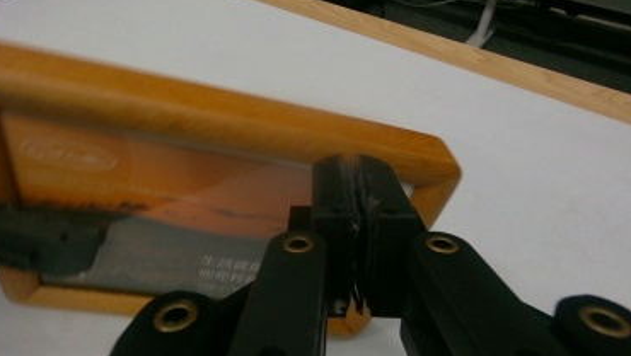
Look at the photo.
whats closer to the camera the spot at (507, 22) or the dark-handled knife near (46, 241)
the dark-handled knife near (46, 241)

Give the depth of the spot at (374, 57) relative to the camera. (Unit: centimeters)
about 39.6 centimeters

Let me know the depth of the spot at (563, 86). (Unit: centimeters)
about 39.6 centimeters

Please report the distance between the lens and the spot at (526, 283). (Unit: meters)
about 0.229 meters

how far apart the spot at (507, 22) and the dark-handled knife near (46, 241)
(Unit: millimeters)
about 2010 millimeters

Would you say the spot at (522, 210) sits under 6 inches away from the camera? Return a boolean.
false

